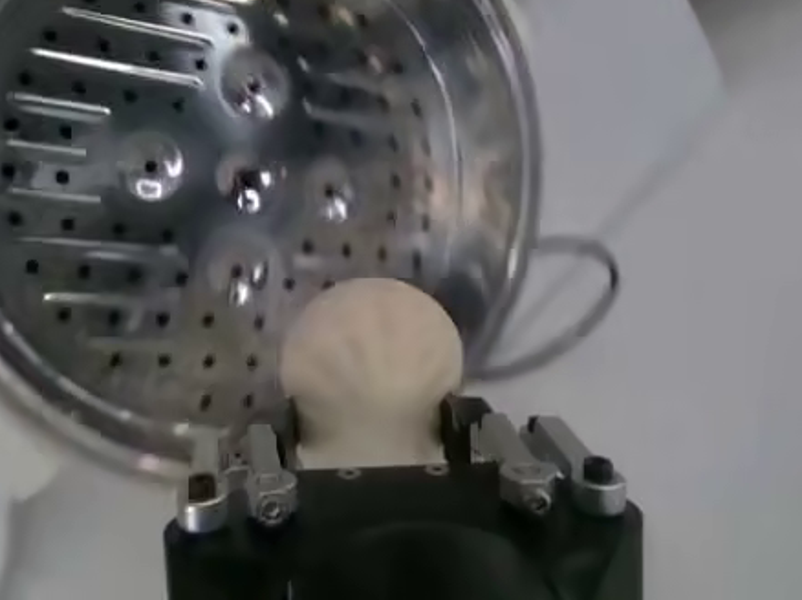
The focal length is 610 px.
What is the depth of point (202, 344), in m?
0.338
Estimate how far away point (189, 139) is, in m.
0.327
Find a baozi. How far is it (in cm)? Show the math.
Location: (368, 370)
Edges: (281, 373), (462, 373)
Span in the image = 462 - 281 = 181 px
True span ≈ 7.1 cm
Depth = focal length * true span / span in the image = 610 * 7.1 / 181 = 23.9 cm
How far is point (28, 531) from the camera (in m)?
0.449
